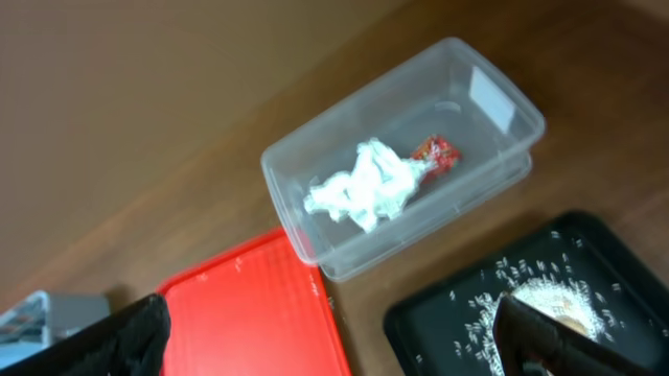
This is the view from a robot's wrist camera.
how far is the black tray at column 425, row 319 off the gripper line vertically in the hand cam
Use a full sentence. In end-effector coordinates, the vertical delta from the gripper's pointing axis to the black tray is 9.9 inches down.
How far from the camera would you say the white tissue is? Use a full sentence. In camera coordinates, the white tissue has a depth of 18.5 inches.
How far would the fingers have to move in a straight line to touch the red wrapper? Use a full sentence. The separation between the fingertips and the red wrapper measures 16.8 inches.
Going 4 inches along the direction the fingers point: short of the black tray still? True or false? true
